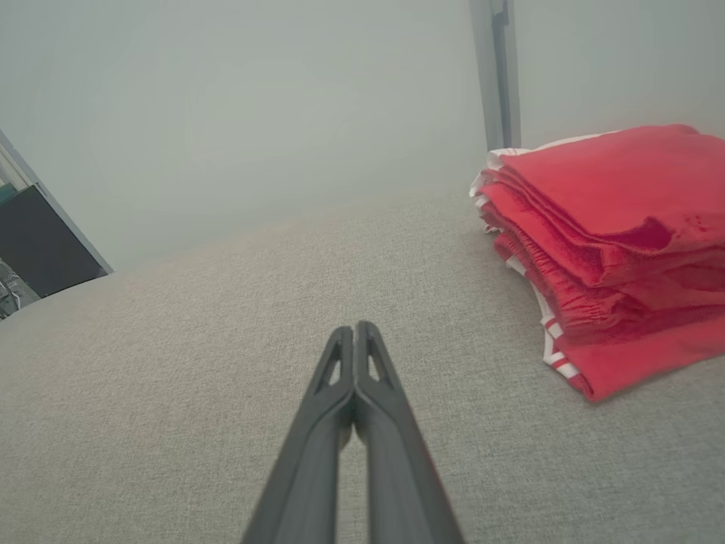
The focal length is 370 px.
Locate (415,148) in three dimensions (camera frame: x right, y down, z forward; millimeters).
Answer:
(104, -245, 766)

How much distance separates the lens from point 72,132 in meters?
0.759

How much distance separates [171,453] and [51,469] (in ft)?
0.359

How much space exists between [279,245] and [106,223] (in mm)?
697

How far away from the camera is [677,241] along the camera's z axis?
0.153 metres

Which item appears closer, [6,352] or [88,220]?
[6,352]

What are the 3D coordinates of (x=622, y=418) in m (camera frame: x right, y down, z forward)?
(0.126, 0.071, 0.176)

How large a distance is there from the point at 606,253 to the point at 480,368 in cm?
8.8

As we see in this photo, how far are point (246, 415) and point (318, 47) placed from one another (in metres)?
0.654

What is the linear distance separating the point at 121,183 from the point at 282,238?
0.605 metres

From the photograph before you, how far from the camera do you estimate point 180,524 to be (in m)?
0.195

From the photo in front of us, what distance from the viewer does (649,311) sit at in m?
0.196

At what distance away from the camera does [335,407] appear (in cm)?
7.4

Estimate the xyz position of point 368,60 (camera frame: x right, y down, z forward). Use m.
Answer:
(0.009, -0.372, 0.685)

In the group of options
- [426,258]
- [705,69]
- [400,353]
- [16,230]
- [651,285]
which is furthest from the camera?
[16,230]

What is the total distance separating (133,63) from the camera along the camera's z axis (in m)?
0.688

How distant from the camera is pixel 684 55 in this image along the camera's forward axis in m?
0.663

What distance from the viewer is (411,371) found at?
227 millimetres

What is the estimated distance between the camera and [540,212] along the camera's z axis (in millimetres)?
224

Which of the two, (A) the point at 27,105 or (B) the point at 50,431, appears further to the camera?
(A) the point at 27,105

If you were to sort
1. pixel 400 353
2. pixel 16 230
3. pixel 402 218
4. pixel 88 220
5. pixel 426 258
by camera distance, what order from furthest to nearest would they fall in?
1. pixel 16 230
2. pixel 88 220
3. pixel 402 218
4. pixel 426 258
5. pixel 400 353

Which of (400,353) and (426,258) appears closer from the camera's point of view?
(400,353)

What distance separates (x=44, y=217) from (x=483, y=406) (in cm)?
203.4
